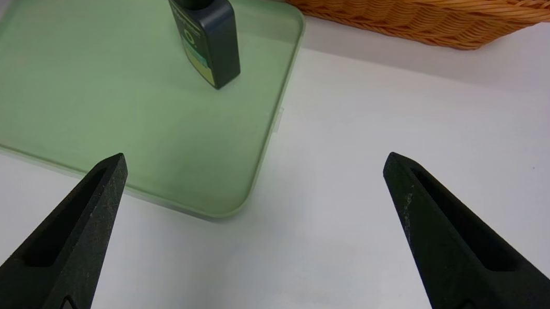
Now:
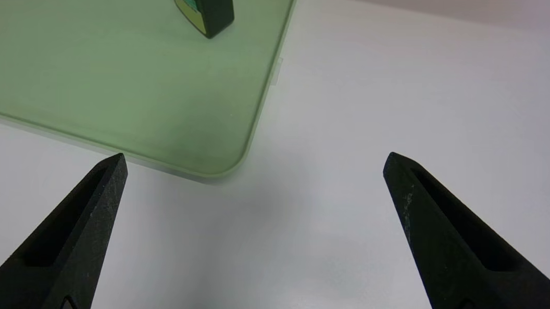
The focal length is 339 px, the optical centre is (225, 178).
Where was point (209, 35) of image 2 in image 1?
[217, 86]
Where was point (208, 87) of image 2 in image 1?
[215, 133]
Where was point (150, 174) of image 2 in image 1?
[160, 212]
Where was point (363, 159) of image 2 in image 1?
[356, 203]
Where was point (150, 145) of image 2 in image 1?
[161, 186]
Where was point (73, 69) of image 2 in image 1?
[93, 114]
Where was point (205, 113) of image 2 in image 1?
[212, 157]
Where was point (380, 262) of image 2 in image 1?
[372, 300]
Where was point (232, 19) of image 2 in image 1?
[238, 73]
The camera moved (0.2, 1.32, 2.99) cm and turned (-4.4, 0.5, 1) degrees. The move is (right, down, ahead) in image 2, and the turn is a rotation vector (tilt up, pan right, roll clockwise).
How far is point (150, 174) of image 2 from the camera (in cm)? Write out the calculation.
Same point in image 1: (160, 212)
Lens distortion: small
Corrected for the turn = (160, 212) rotated by (4.4, -0.5, -1) degrees = (158, 187)
Disparity in y = 187 - 174 = 13 px
Pixels from centre = 187 - 178 = 9 px
Depth = (focal length · move down - pixels from centre · move ahead) / disparity = (339 · 1.32 - 9 · 2.99) / 13 = (447.48 - 26.91) / 13 = 420.57 / 13 = 32.4 cm
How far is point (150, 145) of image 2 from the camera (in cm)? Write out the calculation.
Same point in image 1: (161, 186)
Lens distortion: small
Corrected for the turn = (161, 186) rotated by (4.4, -0.5, -1) degrees = (158, 161)
Disparity in y = 161 - 145 = 16 px
Pixels from centre = 161 - 178 = -17 px
Depth = (focal length · move down - pixels from centre · move ahead) / disparity = (339 · 1.32 - (-17) · 2.99) / 16 = (447.48 - (-50.83)) / 16 = 498.31 / 16 = 31.1 cm
